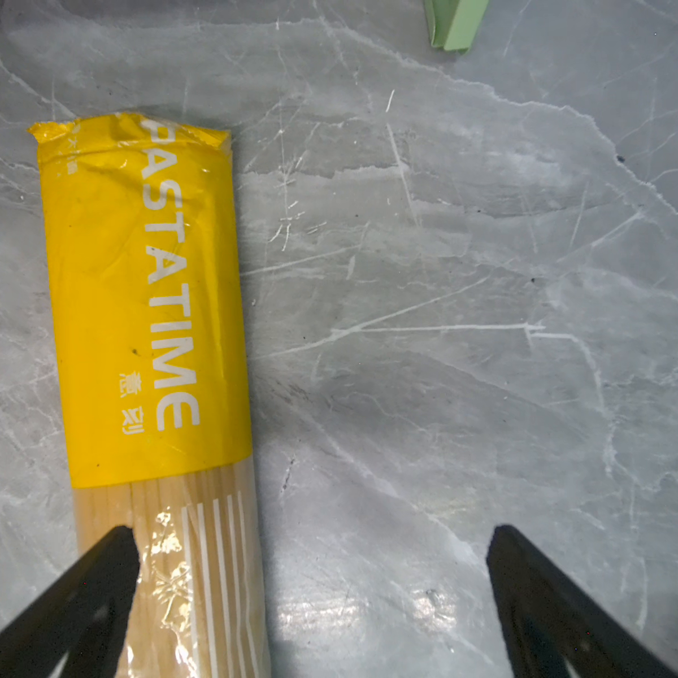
Would the tool's pointing direction hit within 1.8 inches of the yellow-ended pasta bag near (148, 294)? nope
What forward distance along the tool axis separates the fingertips from the yellow-ended pasta bag near (148, 294), in inches? Round it. Say it as you would aloud. three inches
